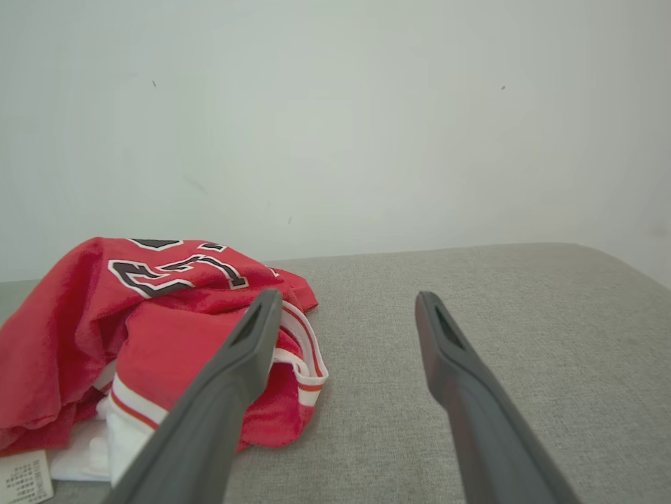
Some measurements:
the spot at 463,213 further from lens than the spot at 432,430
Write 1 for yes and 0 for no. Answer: 1
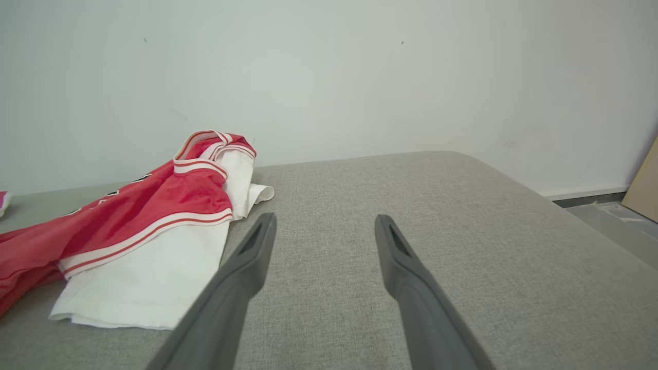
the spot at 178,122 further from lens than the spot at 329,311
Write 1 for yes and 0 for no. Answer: 1
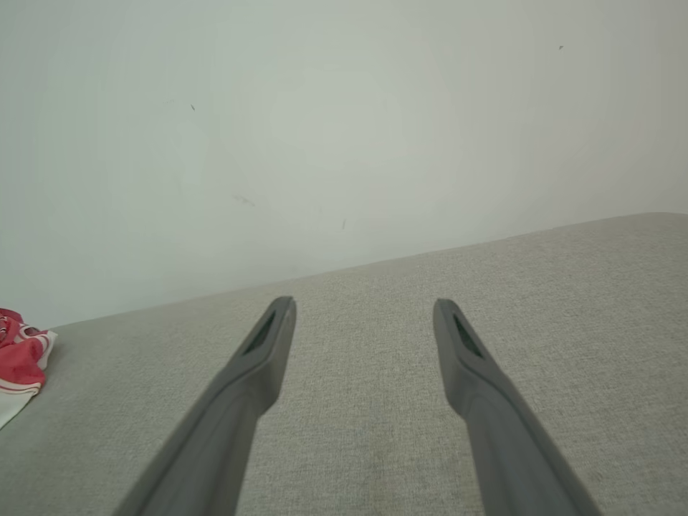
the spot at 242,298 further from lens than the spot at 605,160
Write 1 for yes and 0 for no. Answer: 0
